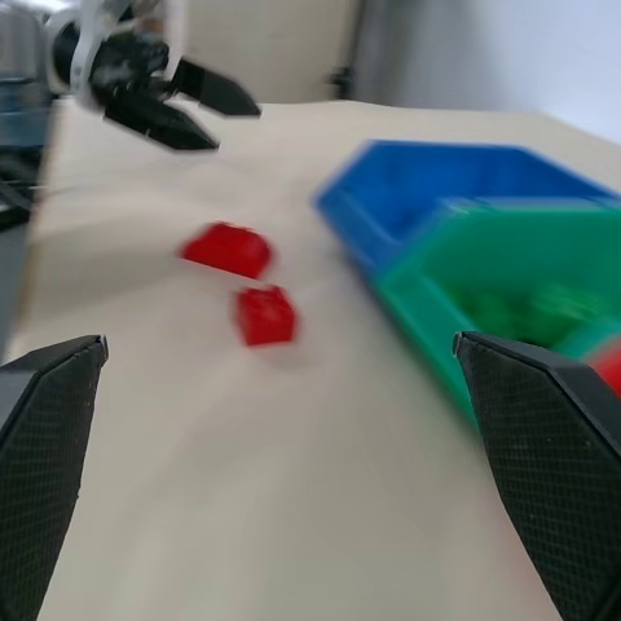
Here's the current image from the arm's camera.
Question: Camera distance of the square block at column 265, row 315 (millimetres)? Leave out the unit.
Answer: 287

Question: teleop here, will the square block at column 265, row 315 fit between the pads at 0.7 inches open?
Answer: No

